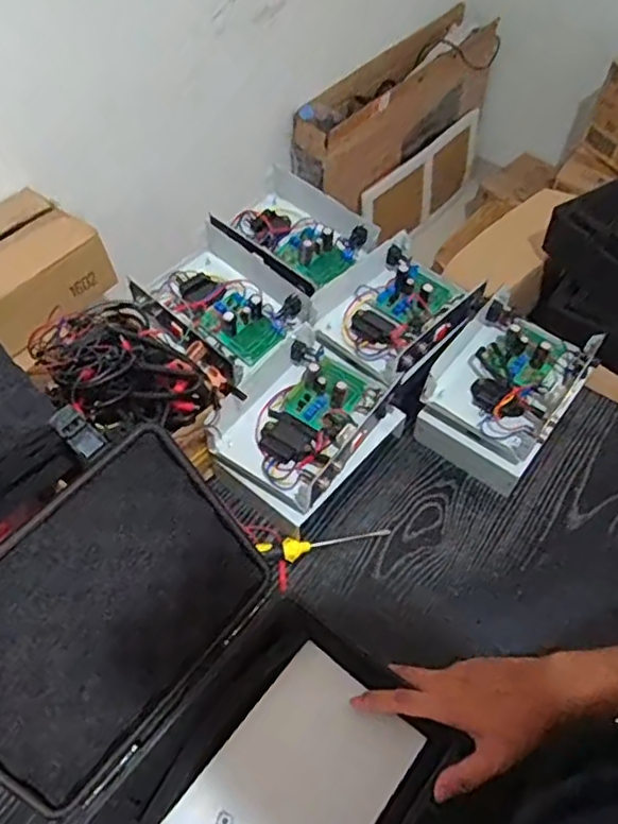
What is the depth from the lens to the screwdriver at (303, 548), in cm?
75.8
